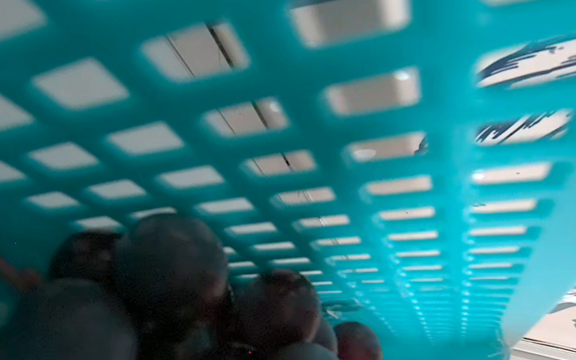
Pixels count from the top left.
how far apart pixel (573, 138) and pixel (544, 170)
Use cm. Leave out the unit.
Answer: 0.7
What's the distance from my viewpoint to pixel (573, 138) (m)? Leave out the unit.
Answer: 0.057
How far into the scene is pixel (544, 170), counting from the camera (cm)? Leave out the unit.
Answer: 6.3
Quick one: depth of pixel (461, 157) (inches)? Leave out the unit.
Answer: 2.4
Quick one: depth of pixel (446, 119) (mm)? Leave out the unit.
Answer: 54
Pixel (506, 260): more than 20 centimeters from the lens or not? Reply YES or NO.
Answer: NO
